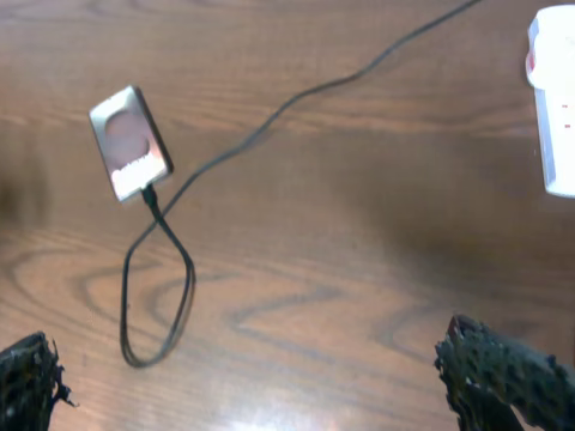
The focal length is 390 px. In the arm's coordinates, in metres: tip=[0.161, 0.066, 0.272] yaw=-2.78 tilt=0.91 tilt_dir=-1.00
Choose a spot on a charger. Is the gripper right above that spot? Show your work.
Charger: pixel (573, 65)
Going straight down, the gripper lands at: (321, 388)
Gap right in the image: about 0.247 m
Gap up in the image: about 0.256 m
Image right, in the arm's axes = (cos(yaw), sin(yaw)) = (cos(-2.78), sin(-2.78)) = (-0.935, -0.354)
Image up, in the arm's axes = (-sin(yaw), cos(yaw)) = (0.354, -0.935)
Move = gap right * image right + gap up * image up = 0.247 * (-0.935, -0.354) + 0.256 * (0.354, -0.935) = (-0.140, -0.327) m
Target = tip + move = (0.161, 0.066) + (-0.140, -0.327) = (0.021, -0.261) m
Length of the move = sqrt((-0.140)^2 + (-0.327)^2) = 0.356 m
Lined up (within 0.02 m)? 0.356 >= 0.02, so no
